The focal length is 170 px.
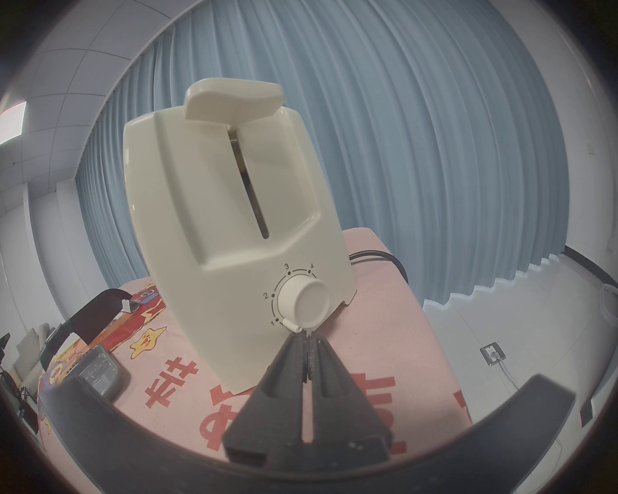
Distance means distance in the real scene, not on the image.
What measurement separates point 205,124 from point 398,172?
80.6 centimetres

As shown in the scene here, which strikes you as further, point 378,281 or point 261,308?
point 378,281

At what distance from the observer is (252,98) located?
0.180 feet

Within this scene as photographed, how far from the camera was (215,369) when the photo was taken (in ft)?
0.224

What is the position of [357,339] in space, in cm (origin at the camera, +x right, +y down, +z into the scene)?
(3.1, 5.9, 9.5)

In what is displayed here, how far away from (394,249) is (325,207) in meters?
0.869

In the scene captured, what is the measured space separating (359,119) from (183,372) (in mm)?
895

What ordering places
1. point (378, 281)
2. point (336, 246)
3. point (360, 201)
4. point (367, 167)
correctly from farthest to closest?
point (360, 201)
point (367, 167)
point (378, 281)
point (336, 246)

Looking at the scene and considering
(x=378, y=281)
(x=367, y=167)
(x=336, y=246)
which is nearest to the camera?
(x=336, y=246)

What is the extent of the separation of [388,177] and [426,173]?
187 millimetres

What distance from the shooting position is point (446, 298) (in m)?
0.908

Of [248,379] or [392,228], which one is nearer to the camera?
[248,379]

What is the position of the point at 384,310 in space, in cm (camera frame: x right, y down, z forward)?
(5.5, 4.7, 11.2)

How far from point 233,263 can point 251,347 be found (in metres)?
0.046

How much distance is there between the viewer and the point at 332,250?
0.116m

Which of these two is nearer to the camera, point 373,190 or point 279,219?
point 279,219

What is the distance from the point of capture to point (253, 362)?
7.8cm

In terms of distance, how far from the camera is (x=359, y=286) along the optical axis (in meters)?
0.153

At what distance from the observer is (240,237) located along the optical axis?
0.260ft

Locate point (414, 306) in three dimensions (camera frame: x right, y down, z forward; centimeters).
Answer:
(7.8, 4.5, 10.7)

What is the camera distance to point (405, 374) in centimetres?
6.3

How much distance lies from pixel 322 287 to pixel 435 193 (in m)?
0.884

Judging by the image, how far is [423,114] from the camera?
524mm
